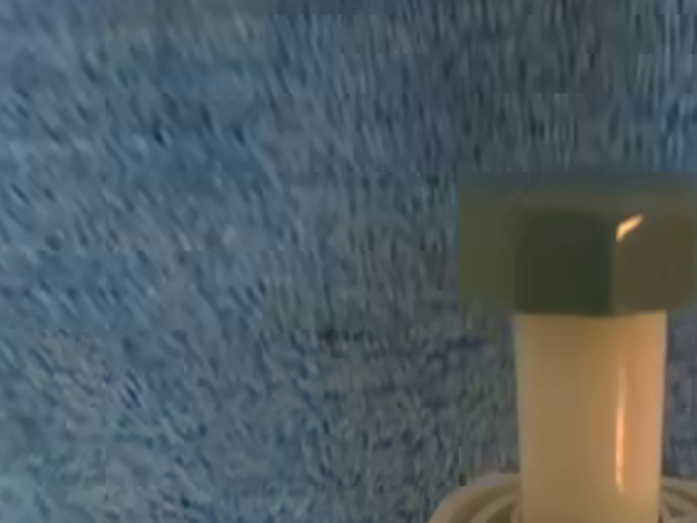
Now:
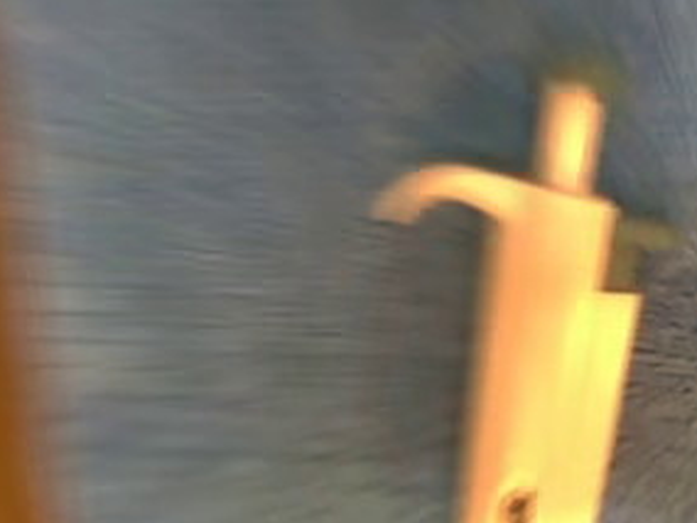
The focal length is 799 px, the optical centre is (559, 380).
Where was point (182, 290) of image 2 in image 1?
[41, 417]
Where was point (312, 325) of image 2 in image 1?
[235, 468]
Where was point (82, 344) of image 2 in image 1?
out of view
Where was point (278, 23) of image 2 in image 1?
out of view
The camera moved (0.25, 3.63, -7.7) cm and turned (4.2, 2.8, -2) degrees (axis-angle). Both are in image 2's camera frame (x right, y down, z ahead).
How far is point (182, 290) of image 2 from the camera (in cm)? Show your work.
Match in image 1: (41, 417)
Lens distortion: small
Without the rotation = (41, 417) rotated by (-4.2, -2.8, 2) degrees = (-21, 459)
Shift in x = -21 - 182 = -203 px
Pixels from centre = -21 - 559 = -580 px
Depth = (focal length · move right - pixels from centre · move ahead) / shift = (799 · 0.25 - (-580) · (-7.7)) / (-203) = (199.75 - 4466) / (-203) = -4266.25 / (-203) = 21.0 cm
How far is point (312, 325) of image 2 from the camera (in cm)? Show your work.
Match in image 1: (235, 468)
Lens distortion: small
Without the rotation = (235, 468) rotated by (-4.2, -2.8, 2) degrees = (181, 518)
Shift in y = 518 - 325 = 193 px
Pixels from centre = 518 - 380 = 138 px
Depth = (focal length · move down - pixels from centre · move ahead) / shift = (799 · 3.63 - 138 · (-7.7)) / 193 = (2900.37 - (-1062.6)) / 193 = 3962.97 / 193 = 20.5 cm
